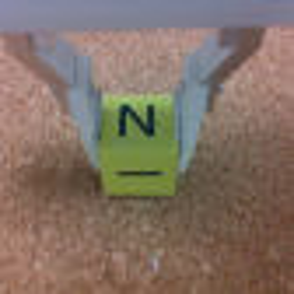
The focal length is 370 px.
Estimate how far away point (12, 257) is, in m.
0.186
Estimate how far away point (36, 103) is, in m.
0.248
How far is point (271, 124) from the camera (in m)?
0.234
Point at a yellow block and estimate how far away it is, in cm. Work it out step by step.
Pixel: (138, 152)
Opposite edges: (99, 145), (176, 145)
Size in the image = 176 - 99 = 77 px
Physical size ≈ 3.5 cm
Distance = focal length · physical size / size in the image = 370 · 3.5 / 77 = 16.8 cm
